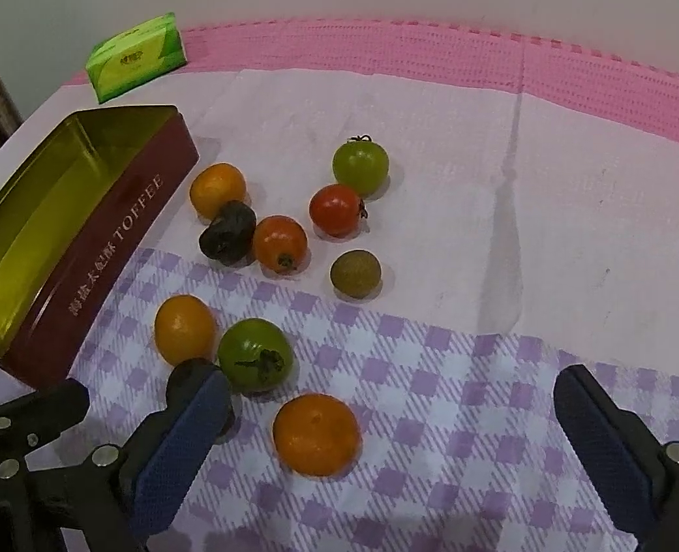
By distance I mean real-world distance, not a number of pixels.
The spot at [501, 38] and the spot at [327, 254] are 355 millimeters apart.
From the viewpoint of this photo, the spot at [186, 430] is 86 millimeters away.
Of the spot at [154, 183] and the spot at [615, 81], the more remote from the camera is the spot at [615, 81].
The 3D distance between the spot at [548, 489] and the spot at [186, 430] comes to 152 millimeters.
Measured from the camera, the spot at [327, 254] is 242 millimeters away.
